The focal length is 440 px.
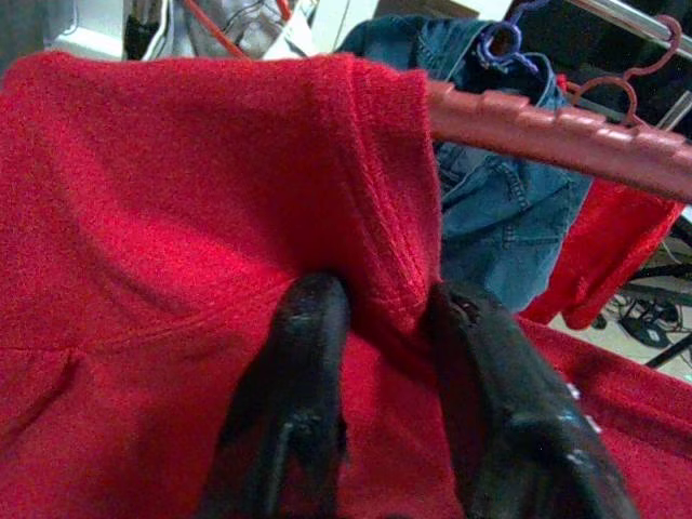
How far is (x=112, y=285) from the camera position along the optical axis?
3.93 inches

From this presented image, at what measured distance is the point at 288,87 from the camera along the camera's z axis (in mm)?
77

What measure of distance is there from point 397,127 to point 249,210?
38 mm

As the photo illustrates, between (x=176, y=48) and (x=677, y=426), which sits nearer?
(x=677, y=426)

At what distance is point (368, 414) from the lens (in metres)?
0.092

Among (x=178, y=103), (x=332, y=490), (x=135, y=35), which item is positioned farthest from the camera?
(x=135, y=35)

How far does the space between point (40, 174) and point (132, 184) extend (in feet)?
0.067

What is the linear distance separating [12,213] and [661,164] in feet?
0.472

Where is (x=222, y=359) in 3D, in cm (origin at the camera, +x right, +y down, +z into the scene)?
(-2.9, 2.3, 9.9)

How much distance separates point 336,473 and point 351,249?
4.3cm

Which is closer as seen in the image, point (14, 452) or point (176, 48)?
point (14, 452)

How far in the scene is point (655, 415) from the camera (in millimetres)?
104

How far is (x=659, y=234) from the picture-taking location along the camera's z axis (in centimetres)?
62.0

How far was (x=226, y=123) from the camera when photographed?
0.086 meters

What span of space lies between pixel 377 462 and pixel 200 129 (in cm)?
7.6

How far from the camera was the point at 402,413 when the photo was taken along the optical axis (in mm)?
91

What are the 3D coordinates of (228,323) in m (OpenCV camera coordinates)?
(-0.028, 0.015, 0.099)

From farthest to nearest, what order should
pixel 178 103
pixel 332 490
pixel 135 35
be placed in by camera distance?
pixel 135 35, pixel 178 103, pixel 332 490

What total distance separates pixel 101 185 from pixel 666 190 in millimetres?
124

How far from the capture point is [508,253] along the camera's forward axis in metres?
0.555

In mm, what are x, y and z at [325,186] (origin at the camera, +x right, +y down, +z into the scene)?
(-5, -13, 83)

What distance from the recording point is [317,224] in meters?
0.090

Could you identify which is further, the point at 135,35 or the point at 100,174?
the point at 135,35
